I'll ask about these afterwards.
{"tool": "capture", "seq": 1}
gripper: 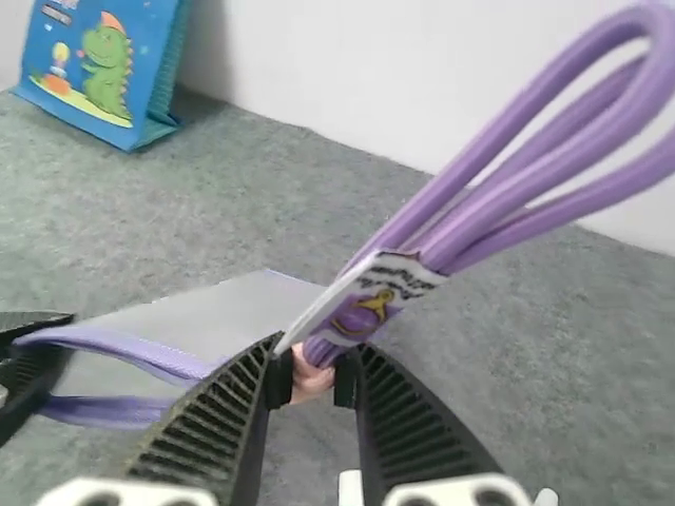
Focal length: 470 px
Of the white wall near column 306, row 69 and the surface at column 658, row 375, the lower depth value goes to the surface at column 658, row 375.
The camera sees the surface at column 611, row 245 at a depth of 46.3 cm.
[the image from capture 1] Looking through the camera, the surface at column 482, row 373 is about 36.2 cm away.
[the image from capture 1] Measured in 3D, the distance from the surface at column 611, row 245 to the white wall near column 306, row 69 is 36.6 cm.
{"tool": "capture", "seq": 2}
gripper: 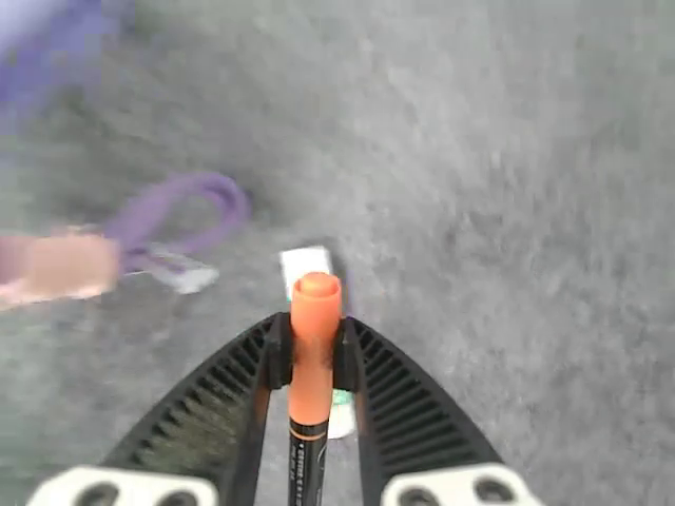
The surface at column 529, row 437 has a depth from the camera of 21.9 cm.
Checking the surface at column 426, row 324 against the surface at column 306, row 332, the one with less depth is the surface at column 306, row 332.
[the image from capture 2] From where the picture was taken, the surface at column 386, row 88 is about 21.7 cm away.
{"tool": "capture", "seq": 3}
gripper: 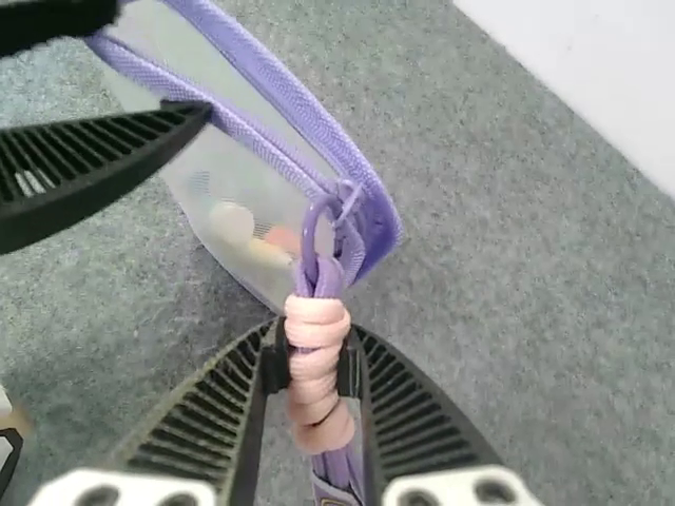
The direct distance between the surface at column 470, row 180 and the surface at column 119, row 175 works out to 33.2 cm.
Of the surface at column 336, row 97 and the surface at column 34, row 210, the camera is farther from the surface at column 336, row 97.
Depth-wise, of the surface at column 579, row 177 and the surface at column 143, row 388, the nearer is the surface at column 143, row 388.
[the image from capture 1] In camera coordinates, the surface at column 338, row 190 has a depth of 50.5 cm.
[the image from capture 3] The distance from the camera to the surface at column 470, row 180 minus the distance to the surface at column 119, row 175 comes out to 28.5 cm.
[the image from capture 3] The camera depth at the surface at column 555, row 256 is 39.4 cm.
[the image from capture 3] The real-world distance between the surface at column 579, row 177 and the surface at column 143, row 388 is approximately 39.3 cm.
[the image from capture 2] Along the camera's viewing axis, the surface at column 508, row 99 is 21.5 cm out.
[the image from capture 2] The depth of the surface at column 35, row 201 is 22.3 cm.
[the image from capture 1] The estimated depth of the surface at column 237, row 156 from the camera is 53.5 cm.
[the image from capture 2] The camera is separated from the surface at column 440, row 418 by 9.6 cm.
